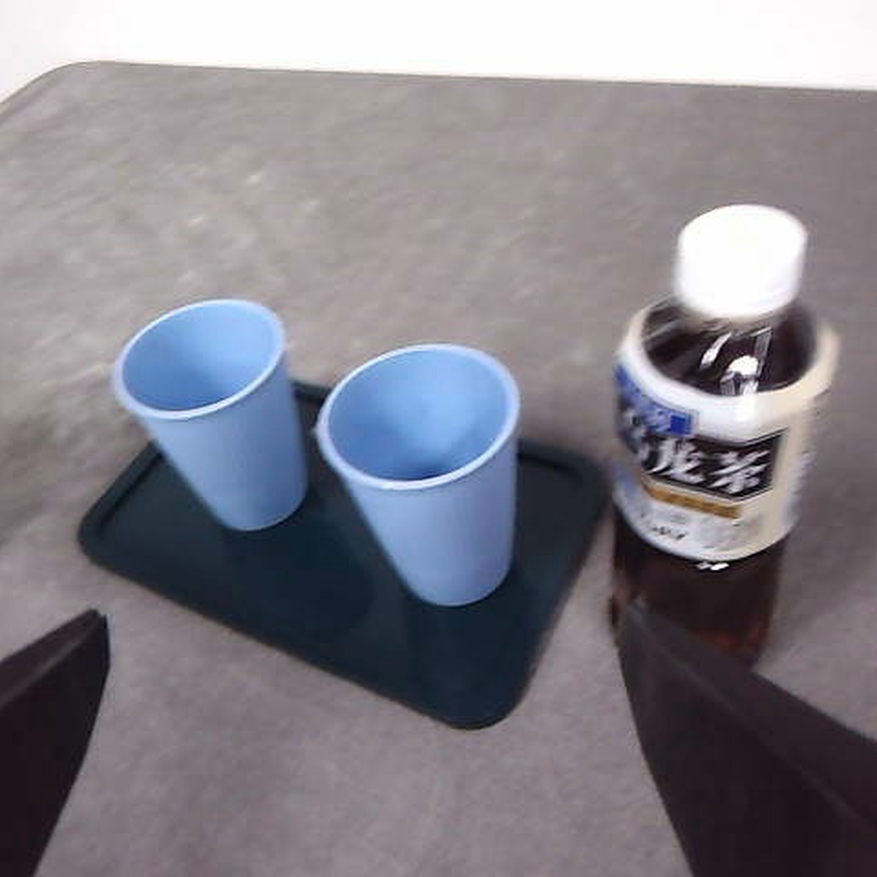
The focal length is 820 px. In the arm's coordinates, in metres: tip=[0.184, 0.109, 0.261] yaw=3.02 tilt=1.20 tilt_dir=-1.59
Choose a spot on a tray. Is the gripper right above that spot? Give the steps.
Tray: pixel (331, 596)
Spot straight below the gripper: below the picture
Offset right in the picture ≈ -0.073 m
Offset up in the picture ≈ 0.175 m
Picture right, in the arm's axes = (cos(yaw), sin(yaw)) = (cos(3.02), sin(3.02)) = (-0.993, 0.121)
Picture up, in the arm's axes = (-sin(yaw), cos(yaw)) = (-0.121, -0.993)
Move = offset right × picture right + offset up × picture up = -0.073 × (-0.993, 0.121) + 0.175 × (-0.121, -0.993) = (0.051, -0.183) m
Target = tip + move = (0.184, 0.109) + (0.051, -0.183) = (0.235, -0.074) m
Distance to move = √(0.051² + (-0.183)²) = 0.190 m
Lined up (within 0.02 m)? 0.190 ≥ 0.02, so no
